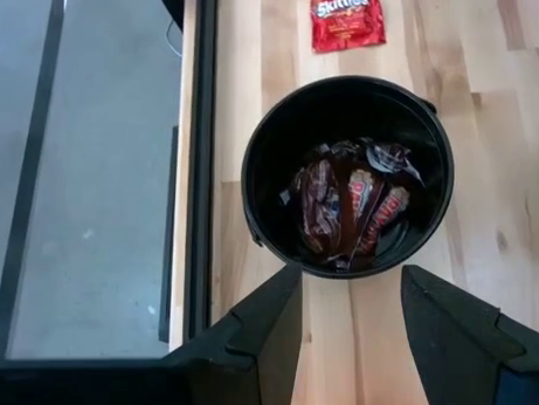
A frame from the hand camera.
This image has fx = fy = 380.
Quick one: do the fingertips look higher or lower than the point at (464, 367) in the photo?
Higher

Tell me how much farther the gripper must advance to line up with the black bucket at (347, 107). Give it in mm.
Roughly 216 mm

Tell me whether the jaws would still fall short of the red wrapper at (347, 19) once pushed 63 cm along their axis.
Nope

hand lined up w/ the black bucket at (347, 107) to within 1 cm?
Nope

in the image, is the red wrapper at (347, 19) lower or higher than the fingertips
Higher

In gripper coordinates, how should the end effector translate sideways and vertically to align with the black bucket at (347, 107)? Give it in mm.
Right: 12 mm, up: 33 mm

